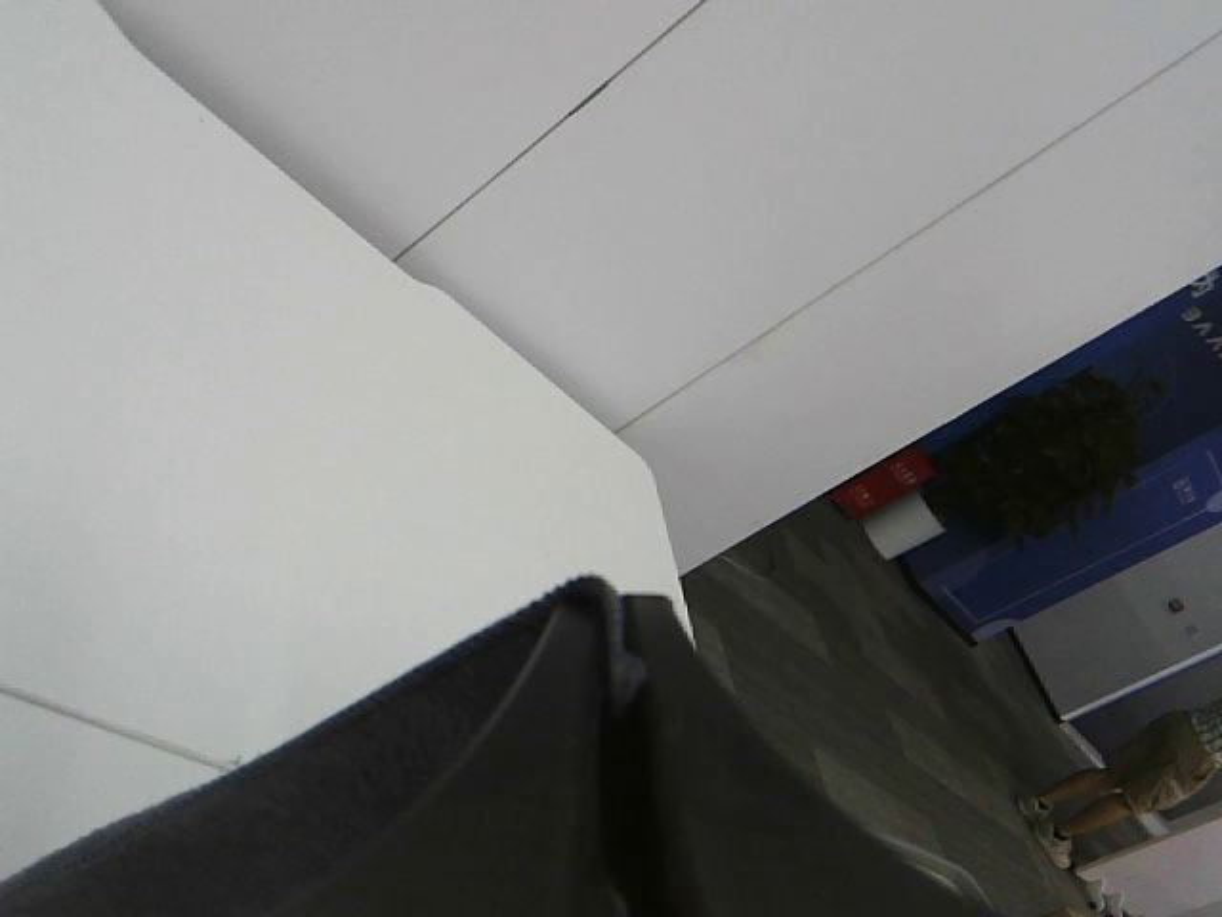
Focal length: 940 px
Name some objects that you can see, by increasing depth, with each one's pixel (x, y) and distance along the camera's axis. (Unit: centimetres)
- green potted plant: [1054, 457], 488.5 cm
- red box: [900, 474], 504.0 cm

